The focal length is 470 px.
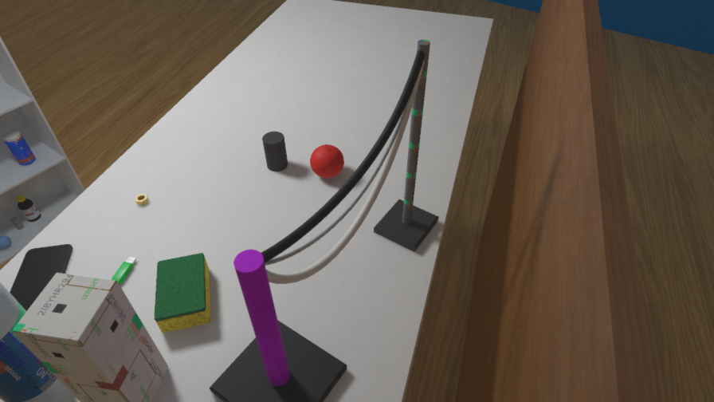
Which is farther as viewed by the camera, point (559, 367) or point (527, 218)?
point (527, 218)

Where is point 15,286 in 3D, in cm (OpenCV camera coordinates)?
(-51.3, 12.9, 70.7)

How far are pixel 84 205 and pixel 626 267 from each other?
0.85m

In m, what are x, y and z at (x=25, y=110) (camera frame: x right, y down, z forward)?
(-1.319, -0.359, 1.870)

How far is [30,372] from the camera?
1.750 ft

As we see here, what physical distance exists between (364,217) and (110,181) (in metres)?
0.55

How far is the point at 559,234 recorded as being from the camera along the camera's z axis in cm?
48.3

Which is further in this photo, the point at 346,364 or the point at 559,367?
the point at 346,364

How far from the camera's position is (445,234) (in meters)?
1.98

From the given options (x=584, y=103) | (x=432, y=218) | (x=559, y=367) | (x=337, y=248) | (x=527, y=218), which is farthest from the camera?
(x=432, y=218)

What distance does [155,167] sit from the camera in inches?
36.13

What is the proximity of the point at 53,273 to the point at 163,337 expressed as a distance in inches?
8.83

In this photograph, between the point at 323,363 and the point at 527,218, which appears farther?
the point at 527,218

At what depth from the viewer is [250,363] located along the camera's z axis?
61.0 centimetres

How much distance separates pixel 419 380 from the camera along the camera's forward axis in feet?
5.02

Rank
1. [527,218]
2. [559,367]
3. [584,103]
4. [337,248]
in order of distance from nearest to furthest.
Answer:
[559,367] → [584,103] → [337,248] → [527,218]

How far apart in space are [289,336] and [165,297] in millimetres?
184

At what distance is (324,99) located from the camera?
1.09 meters

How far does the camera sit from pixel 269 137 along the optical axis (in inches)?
34.41

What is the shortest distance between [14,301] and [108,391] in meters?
0.14

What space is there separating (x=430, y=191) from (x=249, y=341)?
1.361 ft

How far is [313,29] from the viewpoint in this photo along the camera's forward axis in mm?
1362

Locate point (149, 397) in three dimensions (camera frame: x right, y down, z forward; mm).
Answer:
(-257, 243, 583)
